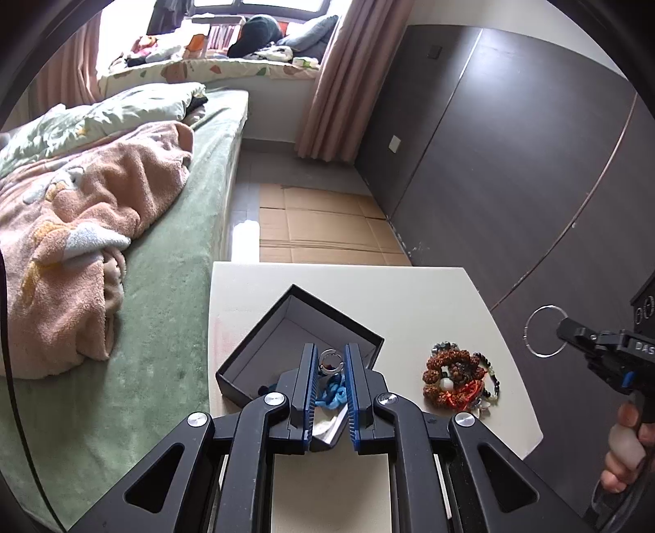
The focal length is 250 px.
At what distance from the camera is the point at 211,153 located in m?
0.493

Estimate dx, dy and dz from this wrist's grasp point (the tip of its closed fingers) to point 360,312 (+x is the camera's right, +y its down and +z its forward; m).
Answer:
(0.040, 0.000, 0.189)

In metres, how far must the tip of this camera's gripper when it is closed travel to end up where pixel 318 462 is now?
0.142

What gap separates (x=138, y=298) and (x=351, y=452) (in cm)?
28.7

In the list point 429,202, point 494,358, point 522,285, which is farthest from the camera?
point 429,202

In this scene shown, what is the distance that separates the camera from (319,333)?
0.270 meters

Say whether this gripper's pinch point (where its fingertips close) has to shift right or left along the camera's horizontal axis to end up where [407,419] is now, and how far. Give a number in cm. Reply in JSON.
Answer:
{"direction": "right", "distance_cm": 2.5}

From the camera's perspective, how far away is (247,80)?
1097mm

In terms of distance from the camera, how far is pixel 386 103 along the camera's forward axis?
1.260m

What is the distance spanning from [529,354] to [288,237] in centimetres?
100.6

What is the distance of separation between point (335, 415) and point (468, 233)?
2.803ft

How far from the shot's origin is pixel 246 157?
1436 millimetres

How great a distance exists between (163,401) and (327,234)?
1012mm

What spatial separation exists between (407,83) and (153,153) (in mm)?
1386

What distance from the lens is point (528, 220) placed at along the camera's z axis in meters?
0.568

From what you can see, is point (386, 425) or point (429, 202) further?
point (429, 202)

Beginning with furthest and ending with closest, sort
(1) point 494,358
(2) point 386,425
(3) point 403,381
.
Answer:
(1) point 494,358, (3) point 403,381, (2) point 386,425

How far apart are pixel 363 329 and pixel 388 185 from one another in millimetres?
1285

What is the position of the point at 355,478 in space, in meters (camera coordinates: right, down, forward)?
(0.024, 0.183, 0.186)

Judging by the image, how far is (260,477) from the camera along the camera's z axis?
4.7 centimetres

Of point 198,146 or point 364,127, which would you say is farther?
point 364,127

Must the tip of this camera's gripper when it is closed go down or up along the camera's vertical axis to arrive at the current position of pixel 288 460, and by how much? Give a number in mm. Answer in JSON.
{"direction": "down", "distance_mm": 123}

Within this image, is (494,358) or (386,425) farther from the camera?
(494,358)

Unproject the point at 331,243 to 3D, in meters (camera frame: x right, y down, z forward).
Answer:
(0.009, -0.180, 1.090)

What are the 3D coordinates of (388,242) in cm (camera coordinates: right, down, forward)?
(29.4, -21.0, 121.2)

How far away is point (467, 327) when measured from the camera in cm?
35.2

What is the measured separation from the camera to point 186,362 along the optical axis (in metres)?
0.218
